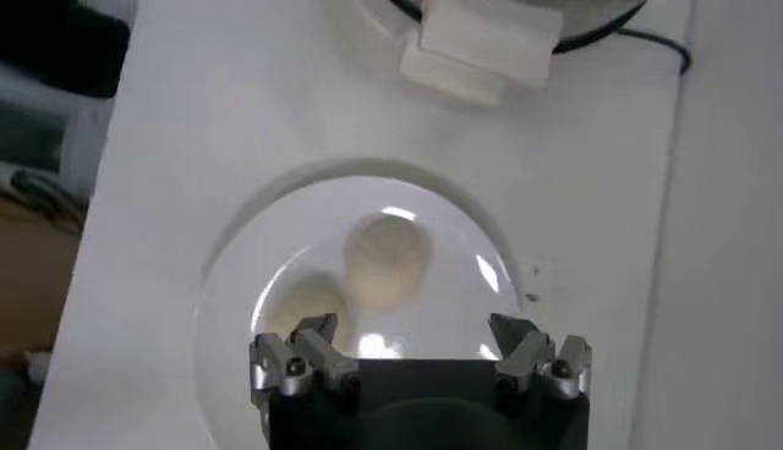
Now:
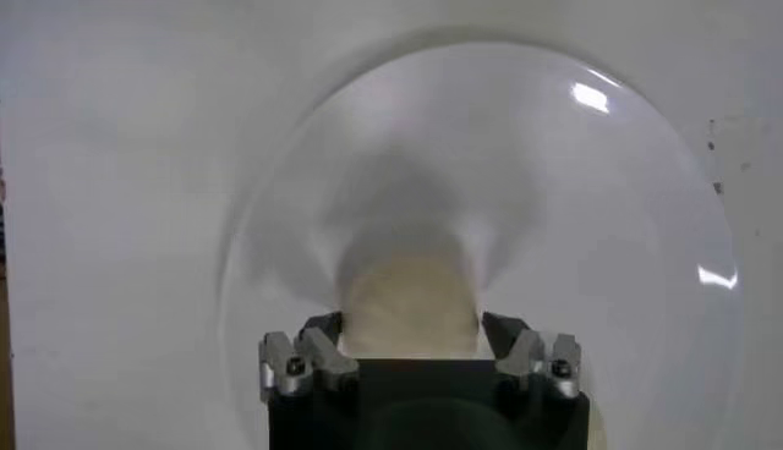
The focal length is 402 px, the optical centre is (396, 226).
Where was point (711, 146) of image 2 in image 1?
[536, 271]
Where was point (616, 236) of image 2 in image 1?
[457, 311]
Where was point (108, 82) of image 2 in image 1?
[170, 143]
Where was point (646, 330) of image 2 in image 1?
hidden
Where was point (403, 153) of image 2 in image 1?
[334, 228]
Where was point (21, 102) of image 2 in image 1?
[117, 143]
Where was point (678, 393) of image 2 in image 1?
hidden
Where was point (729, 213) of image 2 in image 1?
[538, 314]
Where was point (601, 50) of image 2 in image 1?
[478, 193]
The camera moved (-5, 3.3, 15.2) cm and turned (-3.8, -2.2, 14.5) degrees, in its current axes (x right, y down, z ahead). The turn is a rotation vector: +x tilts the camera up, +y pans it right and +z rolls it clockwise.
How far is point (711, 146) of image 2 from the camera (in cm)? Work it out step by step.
Match in image 1: (536, 271)
Lens distortion: small
With the camera's turn undone = (536, 271) rotated by (3.8, 2.2, -14.5) degrees = (557, 206)
Shift in x = 557 - 711 = -154 px
Pixels from centre = 557 - 396 = 161 px
Depth = (focal length × move right - pixels from centre × move ahead) / shift = (402 × (-5) - 161 × 15.2) / (-154) = (-2010 - 2447.2) / (-154) = -4457.2 / (-154) = 28.9 cm
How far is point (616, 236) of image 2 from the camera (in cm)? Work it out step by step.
Match in image 1: (457, 311)
Lens distortion: small
With the camera's turn undone = (457, 311) rotated by (3.8, 2.2, -14.5) degrees = (488, 265)
Shift in x = 488 - 616 = -128 px
Pixels from centre = 488 - 396 = 92 px
Depth = (focal length × move right - pixels from centre × move ahead) / shift = (402 × (-5) - 92 × 15.2) / (-128) = (-2010 - 1398.4) / (-128) = -3408.4 / (-128) = 26.6 cm
